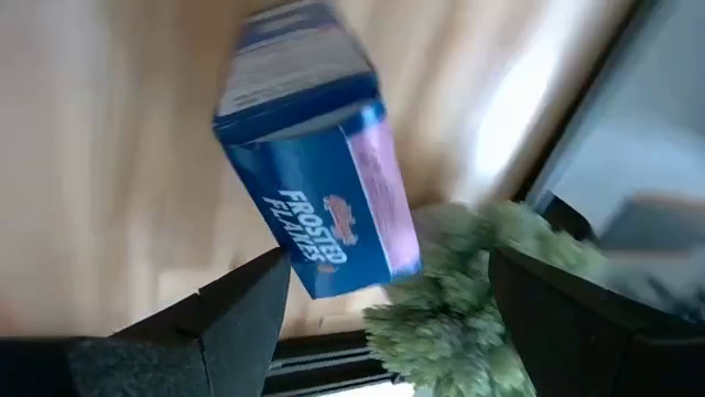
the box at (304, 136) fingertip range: 49 mm.
